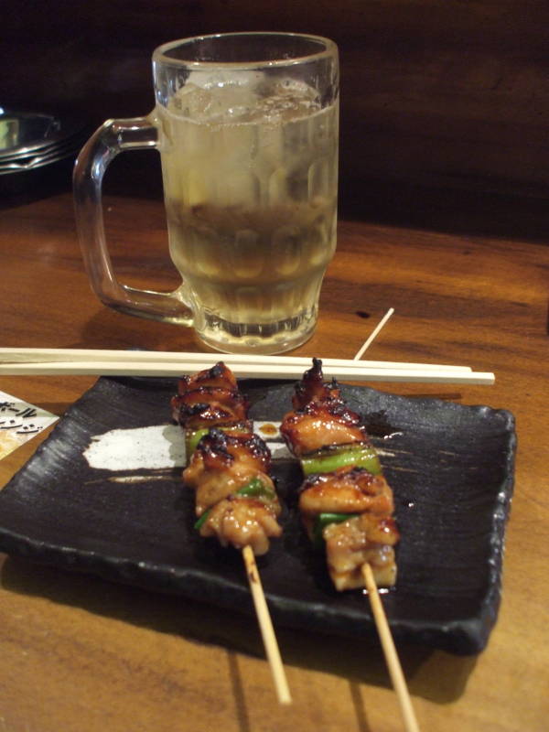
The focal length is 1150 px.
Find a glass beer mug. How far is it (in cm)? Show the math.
Pixel: (231, 187)
Endpoints: (214, 346), (250, 33)
Size in pixels = sqrt((250 - 214)^2 + (346 - 33)^2) = 315 px
Physical size: about 14.1 cm
Depth = focal length * physical size / size in pixels = 1150 * 14.1 / 315 = 51.5 cm
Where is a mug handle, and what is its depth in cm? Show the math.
Pixel: (95, 227)
Endpoints: (99, 128), (134, 313)
Size in pixels = sqrt((134 - 99)^2 + (313 - 128)^2) = 188 px
Physical size: about 8.9 cm
Depth = focal length * physical size / size in pixels = 1150 * 8.9 / 188 = 54.4 cm
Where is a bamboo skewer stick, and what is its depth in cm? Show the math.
Pixel: (266, 627)
Endpoints: (244, 546), (286, 704)
Size in pixels = sqrt((286 - 244)^2 + (704 - 546)^2) = 163 px
Physical size: about 5.2 cm
Depth = focal length * physical size / size in pixels = 1150 * 5.2 / 163 = 36.7 cm
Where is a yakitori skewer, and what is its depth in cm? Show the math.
Pixel: (232, 483)
Endpoints: (202, 373), (287, 703)
Size in pixels = sqrt((287 - 202)^2 + (703 - 373)^2) = 341 px
Physical size: about 12.5 cm
Depth = focal length * physical size / size in pixels = 1150 * 12.5 / 341 = 42.2 cm
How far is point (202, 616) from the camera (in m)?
0.398
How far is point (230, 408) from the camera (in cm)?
46.5
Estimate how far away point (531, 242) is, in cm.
67.9
